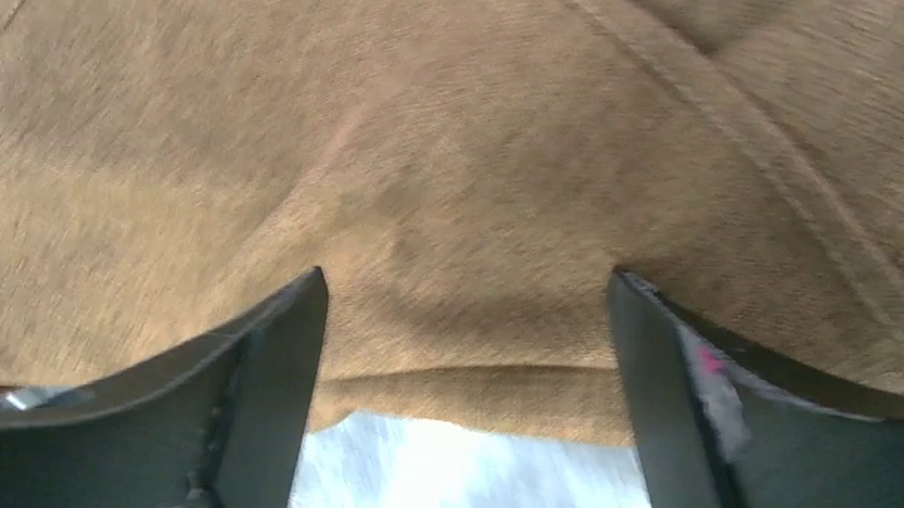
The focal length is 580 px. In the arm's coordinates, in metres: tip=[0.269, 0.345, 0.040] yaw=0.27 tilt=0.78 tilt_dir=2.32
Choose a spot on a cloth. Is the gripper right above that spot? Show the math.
Cloth: at (465, 79)
Where the gripper would land: (502, 263)
Gap right in the picture ~ -0.010 m
Gap up in the picture ~ 0.053 m
Picture right, in the arm's axes = (cos(yaw), sin(yaw)) = (cos(0.27), sin(0.27)) = (0.964, 0.267)
Picture up, in the arm's axes = (-sin(yaw), cos(yaw)) = (-0.267, 0.964)
Move = gap right * picture right + gap up * picture up = -0.010 * (0.964, 0.267) + 0.053 * (-0.267, 0.964) = (-0.024, 0.048) m
New position = tip + move = (0.269, 0.345) + (-0.024, 0.048) = (0.245, 0.393) m
Distance to move = sqrt((-0.024)**2 + 0.048**2) = 0.054 m
Lined up (within 0.02 m)? 0.054 >= 0.02, so no
